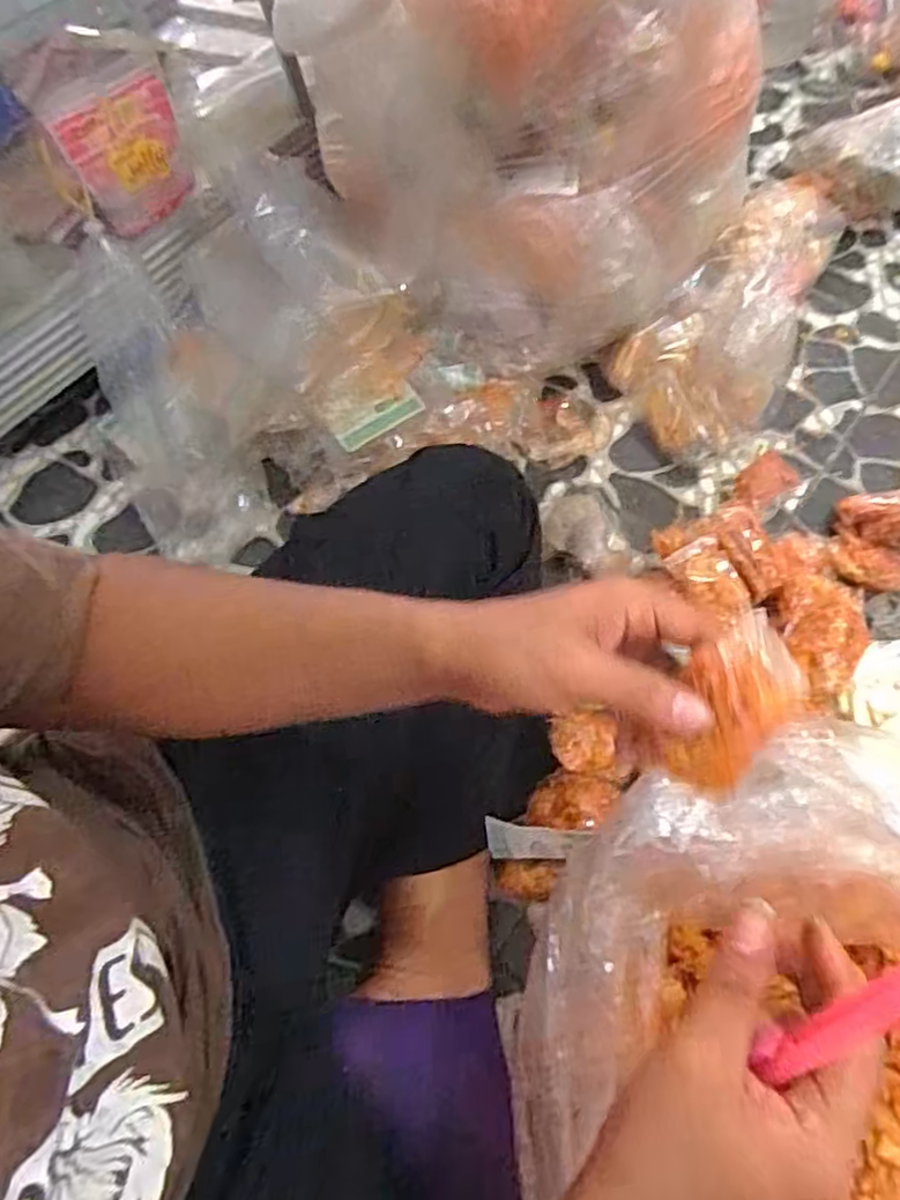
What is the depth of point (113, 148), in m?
0.800
